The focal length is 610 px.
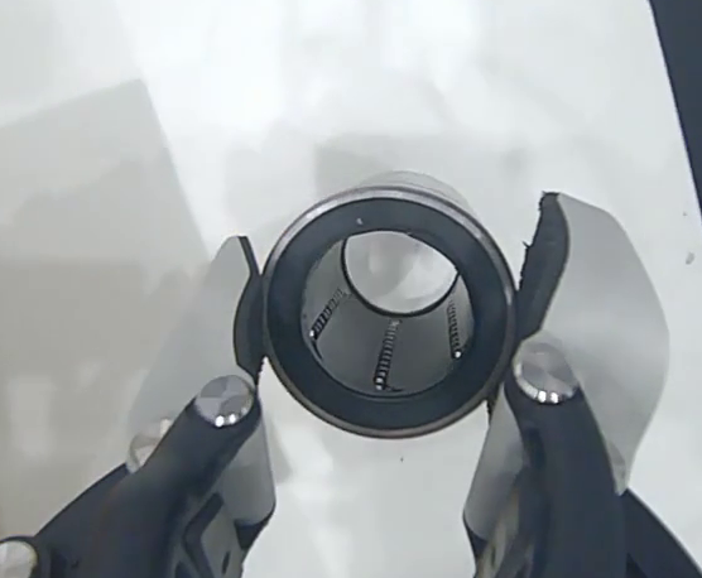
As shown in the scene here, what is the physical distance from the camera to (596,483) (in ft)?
0.250

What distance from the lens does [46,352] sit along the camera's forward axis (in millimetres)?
224

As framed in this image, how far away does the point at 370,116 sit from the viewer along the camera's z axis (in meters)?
0.198

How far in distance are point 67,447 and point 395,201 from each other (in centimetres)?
18.5

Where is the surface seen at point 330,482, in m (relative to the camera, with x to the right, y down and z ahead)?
(-0.009, 0.073, 0.231)

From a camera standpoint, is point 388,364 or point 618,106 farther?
point 618,106

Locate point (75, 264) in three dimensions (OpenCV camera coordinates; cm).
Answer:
(-9.9, -0.8, 21.5)

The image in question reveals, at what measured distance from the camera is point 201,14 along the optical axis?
193 mm

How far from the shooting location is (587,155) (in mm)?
198

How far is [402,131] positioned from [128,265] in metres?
0.107

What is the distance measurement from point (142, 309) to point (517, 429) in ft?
0.543

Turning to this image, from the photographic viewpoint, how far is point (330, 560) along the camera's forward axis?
9.42 inches

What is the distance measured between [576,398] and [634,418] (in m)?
0.011

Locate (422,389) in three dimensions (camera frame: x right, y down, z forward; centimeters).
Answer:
(1.3, 2.0, 12.1)

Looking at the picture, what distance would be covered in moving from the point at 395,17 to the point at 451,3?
1.9 centimetres

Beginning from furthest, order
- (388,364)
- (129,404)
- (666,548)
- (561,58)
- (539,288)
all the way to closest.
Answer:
1. (129,404)
2. (561,58)
3. (388,364)
4. (539,288)
5. (666,548)

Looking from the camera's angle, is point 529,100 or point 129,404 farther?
point 129,404

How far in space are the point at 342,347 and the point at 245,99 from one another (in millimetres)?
106

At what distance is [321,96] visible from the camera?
197 mm

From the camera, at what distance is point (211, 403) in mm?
93

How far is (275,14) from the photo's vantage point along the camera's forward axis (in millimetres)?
192

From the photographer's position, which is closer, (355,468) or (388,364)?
(388,364)

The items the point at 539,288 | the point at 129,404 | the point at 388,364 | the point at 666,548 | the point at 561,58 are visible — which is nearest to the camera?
the point at 666,548
